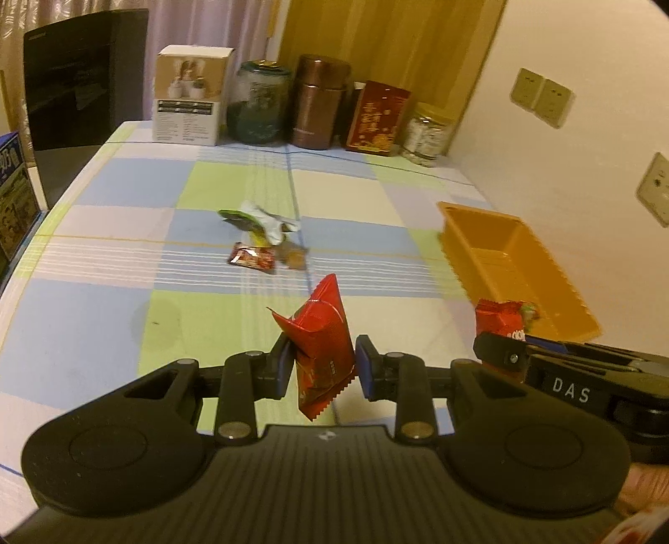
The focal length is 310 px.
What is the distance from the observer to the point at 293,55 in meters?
0.56

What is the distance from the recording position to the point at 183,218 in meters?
0.39

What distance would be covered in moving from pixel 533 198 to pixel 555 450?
64.6cm

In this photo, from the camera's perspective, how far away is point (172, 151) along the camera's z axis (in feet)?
1.66

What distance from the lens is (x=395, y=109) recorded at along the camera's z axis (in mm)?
603

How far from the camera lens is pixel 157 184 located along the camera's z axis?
1.400 feet

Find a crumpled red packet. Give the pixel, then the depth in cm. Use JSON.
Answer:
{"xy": [321, 343], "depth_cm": 13.7}

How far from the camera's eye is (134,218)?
36.3 cm

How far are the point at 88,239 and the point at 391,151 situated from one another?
0.66 m

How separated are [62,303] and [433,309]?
43.6 cm

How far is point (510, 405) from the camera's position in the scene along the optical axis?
0.06 meters

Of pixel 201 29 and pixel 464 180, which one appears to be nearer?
pixel 464 180

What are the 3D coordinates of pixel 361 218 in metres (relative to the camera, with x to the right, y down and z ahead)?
(0.056, -0.071, 0.480)

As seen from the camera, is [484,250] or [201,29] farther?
[201,29]

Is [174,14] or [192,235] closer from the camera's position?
[192,235]

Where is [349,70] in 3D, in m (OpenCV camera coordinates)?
(0.049, -0.391, 0.545)

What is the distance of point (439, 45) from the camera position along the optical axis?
0.58 metres

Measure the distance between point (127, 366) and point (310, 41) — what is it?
66.3 cm
